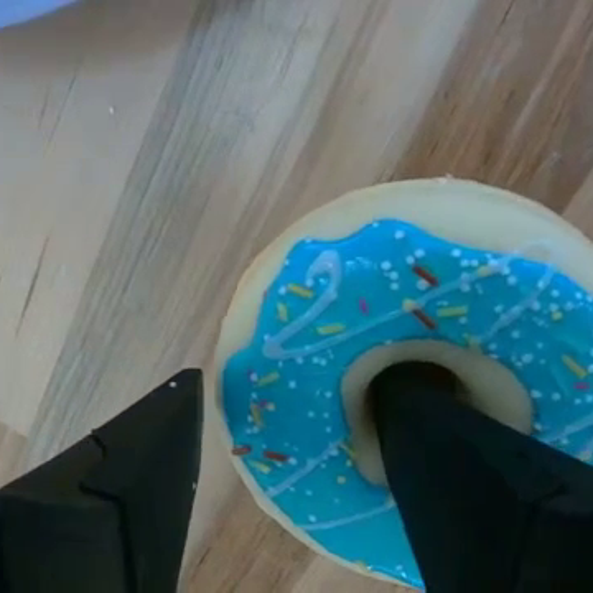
If the gripper were to line up with the blue-iced sprinkled donut at [504, 331], would it shift left or right?
right
Which direction, up or down in its own view, must the hand go to point right at the blue-iced sprinkled donut at [504, 331]?
up
